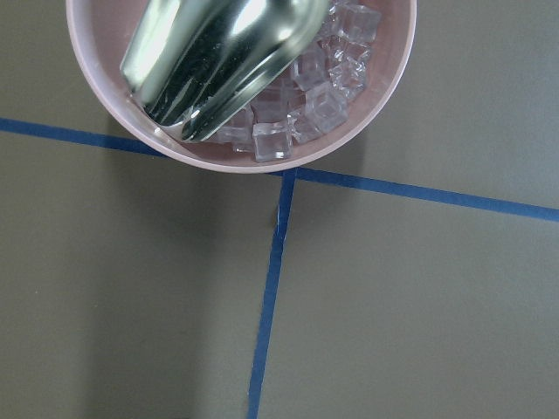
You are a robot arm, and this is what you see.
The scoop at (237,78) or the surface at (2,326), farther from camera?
surface at (2,326)

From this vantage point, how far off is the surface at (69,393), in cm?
31.4

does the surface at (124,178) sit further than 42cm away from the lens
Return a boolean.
False

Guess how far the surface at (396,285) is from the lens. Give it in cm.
33.3

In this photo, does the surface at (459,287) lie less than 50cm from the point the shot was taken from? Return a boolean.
True

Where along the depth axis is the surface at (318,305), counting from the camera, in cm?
32.7

